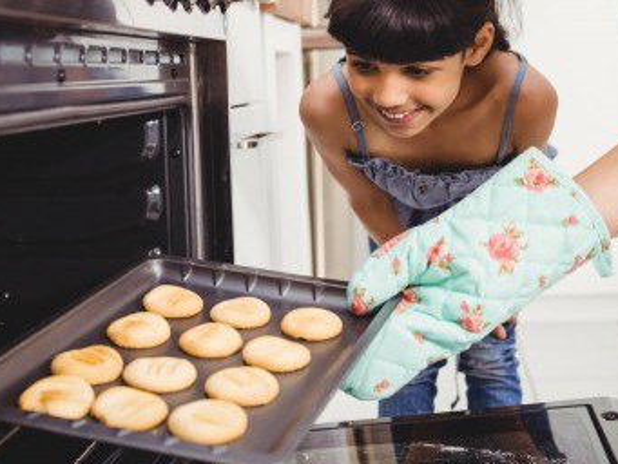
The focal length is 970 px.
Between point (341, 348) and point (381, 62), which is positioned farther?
point (381, 62)

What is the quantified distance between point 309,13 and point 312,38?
17 centimetres

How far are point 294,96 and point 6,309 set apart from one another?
1.39m

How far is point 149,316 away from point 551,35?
226 centimetres

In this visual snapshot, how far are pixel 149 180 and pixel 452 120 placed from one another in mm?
634

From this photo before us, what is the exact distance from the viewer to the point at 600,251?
93 cm

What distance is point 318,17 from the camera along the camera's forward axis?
242cm

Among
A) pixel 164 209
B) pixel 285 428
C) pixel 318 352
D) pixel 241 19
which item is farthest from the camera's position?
pixel 241 19

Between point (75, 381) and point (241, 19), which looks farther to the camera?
point (241, 19)

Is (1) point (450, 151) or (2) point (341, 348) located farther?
(1) point (450, 151)

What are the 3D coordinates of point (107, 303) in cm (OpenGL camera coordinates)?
(-19, -7, -92)

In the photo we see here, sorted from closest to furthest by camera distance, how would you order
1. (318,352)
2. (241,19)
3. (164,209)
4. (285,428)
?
(285,428)
(318,352)
(164,209)
(241,19)

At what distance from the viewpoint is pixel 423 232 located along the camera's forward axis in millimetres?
940

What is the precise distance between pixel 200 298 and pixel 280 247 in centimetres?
87

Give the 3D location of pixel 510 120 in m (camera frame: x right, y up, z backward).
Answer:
(0.31, 0.17, -1.49)

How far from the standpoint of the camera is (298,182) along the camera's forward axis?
227 cm

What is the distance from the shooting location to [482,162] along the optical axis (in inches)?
60.4

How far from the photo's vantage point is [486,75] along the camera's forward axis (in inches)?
59.0

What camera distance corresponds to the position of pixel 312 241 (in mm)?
2864

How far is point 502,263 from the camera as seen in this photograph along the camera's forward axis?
36.0 inches

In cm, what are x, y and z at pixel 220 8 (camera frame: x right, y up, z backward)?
(-10, 26, -113)

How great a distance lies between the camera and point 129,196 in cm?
102

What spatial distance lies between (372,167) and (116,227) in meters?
0.60
